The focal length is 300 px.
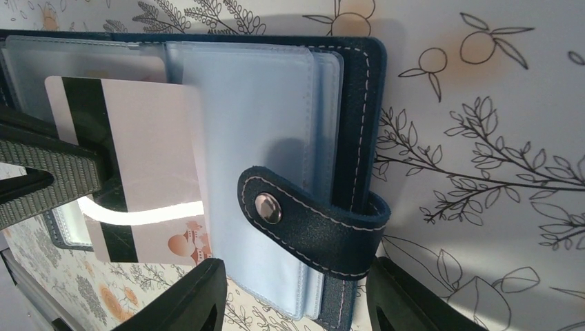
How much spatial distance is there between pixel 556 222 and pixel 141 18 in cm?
15.3

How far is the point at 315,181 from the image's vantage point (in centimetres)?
8.6

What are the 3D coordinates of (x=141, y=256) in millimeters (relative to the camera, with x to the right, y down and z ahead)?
(-69, 40, 134)

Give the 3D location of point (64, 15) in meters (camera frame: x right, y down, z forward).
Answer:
(-0.119, -0.079, 0.152)

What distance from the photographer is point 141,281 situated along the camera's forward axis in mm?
217

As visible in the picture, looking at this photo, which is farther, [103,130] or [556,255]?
[103,130]

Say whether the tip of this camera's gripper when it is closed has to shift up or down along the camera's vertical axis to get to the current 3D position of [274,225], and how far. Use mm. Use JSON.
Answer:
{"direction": "up", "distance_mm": 17}

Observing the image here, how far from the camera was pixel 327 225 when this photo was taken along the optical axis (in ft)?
0.250

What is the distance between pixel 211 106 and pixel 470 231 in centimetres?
8.4

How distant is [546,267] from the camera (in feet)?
0.232

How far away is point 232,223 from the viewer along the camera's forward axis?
110 millimetres

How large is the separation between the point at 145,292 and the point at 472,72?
0.244 m

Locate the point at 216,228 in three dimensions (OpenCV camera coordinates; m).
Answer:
(-0.031, 0.024, 0.117)

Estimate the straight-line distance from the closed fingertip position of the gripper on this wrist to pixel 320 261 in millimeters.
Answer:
17

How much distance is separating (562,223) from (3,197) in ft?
0.565

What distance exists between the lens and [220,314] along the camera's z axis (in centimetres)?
9.1

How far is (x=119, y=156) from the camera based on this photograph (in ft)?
0.371

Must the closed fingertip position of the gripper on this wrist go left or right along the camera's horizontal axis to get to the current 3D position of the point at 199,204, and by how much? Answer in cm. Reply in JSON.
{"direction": "left", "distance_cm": 3.9}

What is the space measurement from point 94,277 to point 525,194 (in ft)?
1.109

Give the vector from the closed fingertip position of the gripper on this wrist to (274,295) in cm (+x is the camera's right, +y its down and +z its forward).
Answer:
(-0.9, 1.5, 1.9)

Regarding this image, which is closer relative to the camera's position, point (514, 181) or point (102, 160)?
point (514, 181)

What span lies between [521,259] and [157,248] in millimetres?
130

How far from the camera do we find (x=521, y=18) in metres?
0.059

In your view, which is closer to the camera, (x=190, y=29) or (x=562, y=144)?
(x=562, y=144)

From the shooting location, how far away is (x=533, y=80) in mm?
61
